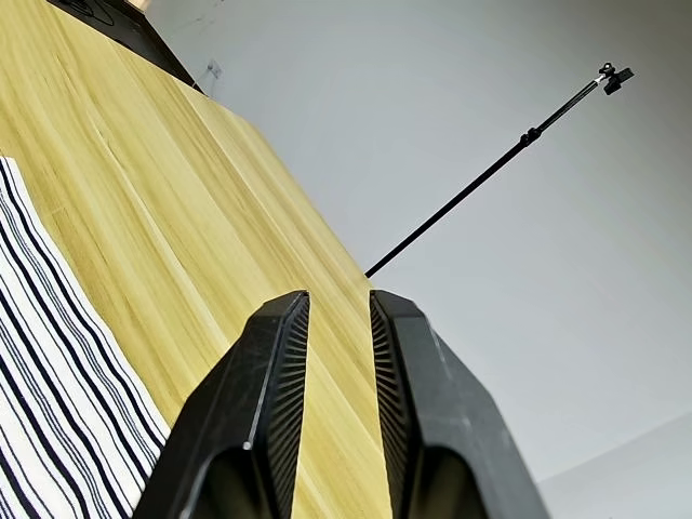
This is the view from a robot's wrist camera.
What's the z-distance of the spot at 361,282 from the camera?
Estimated at 72.4 cm.
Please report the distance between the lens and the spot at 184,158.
The camera is 47.8 cm from the spot at 184,158.
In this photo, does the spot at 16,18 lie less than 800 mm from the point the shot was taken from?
yes
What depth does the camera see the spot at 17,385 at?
17.6 cm.
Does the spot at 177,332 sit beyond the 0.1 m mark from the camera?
yes
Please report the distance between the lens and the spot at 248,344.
Approximately 7.0 cm.
